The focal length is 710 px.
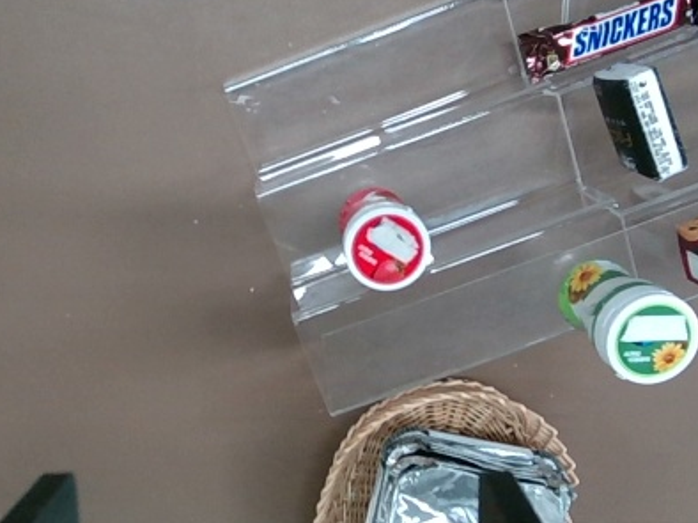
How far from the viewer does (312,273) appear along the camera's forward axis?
587 millimetres

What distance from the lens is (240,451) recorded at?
64.7 cm

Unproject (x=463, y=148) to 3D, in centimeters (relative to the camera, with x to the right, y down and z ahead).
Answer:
(9.4, -9.4, 58.0)

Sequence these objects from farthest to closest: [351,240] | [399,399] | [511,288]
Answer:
[399,399], [511,288], [351,240]

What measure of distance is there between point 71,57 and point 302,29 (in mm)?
183

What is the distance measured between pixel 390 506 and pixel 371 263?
247mm

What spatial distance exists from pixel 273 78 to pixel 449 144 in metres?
0.152

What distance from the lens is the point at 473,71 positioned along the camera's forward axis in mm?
561

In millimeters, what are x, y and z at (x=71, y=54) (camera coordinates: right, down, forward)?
(-219, -164, 545)

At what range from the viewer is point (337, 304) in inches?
21.50

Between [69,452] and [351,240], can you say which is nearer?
[351,240]

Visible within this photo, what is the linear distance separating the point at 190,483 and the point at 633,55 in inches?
20.56

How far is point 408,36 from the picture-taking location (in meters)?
0.549

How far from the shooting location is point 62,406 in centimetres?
62.9

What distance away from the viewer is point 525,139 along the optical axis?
1.911 ft

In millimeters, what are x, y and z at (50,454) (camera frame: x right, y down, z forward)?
(-272, 176, 642)

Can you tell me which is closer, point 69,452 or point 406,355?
point 406,355

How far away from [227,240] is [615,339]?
0.333 metres

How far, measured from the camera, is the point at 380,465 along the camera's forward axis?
1.972 ft

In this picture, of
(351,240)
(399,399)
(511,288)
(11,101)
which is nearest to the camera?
(351,240)

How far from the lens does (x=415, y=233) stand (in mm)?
414

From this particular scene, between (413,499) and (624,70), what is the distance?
1.170ft
